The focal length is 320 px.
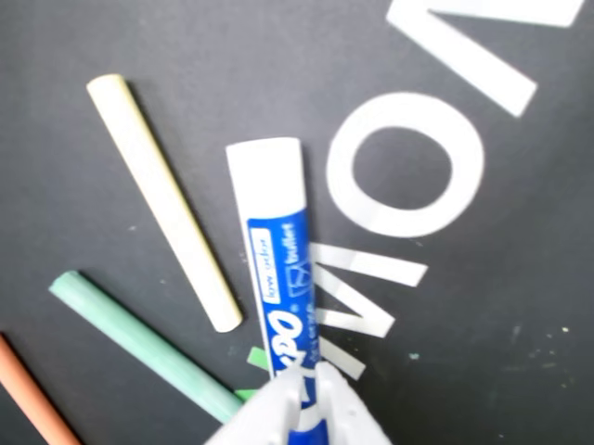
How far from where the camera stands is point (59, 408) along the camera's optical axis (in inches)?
5.94

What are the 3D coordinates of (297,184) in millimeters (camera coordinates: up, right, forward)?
(11, 1, 81)

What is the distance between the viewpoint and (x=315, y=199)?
0.095 metres

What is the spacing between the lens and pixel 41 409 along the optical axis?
143 mm

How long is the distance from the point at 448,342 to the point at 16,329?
0.172 metres

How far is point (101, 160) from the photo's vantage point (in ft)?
0.333

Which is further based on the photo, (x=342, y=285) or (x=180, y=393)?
(x=180, y=393)

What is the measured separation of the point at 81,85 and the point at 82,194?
34mm

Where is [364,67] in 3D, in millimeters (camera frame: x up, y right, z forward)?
(40, 17, 81)

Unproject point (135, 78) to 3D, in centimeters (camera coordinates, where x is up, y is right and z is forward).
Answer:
(4.2, -4.5, 9.1)

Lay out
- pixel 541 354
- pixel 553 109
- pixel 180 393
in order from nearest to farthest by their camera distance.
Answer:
pixel 553 109
pixel 541 354
pixel 180 393

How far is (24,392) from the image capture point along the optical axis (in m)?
0.140

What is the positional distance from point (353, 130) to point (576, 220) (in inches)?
2.53

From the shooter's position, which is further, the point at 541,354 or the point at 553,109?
the point at 541,354

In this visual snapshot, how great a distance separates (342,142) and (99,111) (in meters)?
0.067

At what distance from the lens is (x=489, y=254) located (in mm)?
92

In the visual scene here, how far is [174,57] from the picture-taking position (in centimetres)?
8.7

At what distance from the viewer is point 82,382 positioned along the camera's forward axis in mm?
141

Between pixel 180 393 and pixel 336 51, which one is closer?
pixel 336 51

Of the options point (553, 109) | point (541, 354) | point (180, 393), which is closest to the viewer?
point (553, 109)

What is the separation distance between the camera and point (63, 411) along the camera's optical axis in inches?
5.96

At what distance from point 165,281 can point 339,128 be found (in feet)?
0.257
